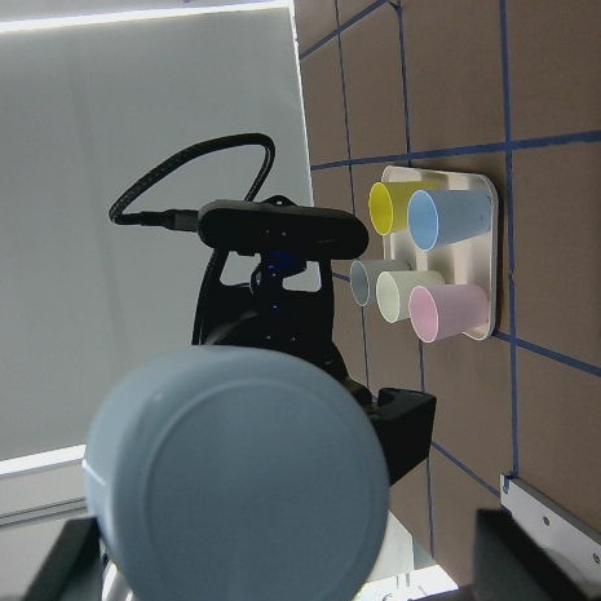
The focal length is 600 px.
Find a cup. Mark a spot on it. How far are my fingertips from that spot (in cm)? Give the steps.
Where the fingertips would meet: at (285, 526), depth ≈ 16.0 cm
Cup: at (443, 216), depth ≈ 72.3 cm
Ahead = object depth - fingertip depth = 72.3 - 16.0 = 56.3 cm
Right of the fingertips ≈ 23.1 cm
Down from the fingertips ≈ -17.1 cm
Total distance = √(ahead² + right² + down²) = √(56.3² + 23.1² + (-17.1)²) = 63.2 cm
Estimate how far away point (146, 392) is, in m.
0.155
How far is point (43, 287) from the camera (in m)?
2.254
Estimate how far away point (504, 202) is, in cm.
72.9
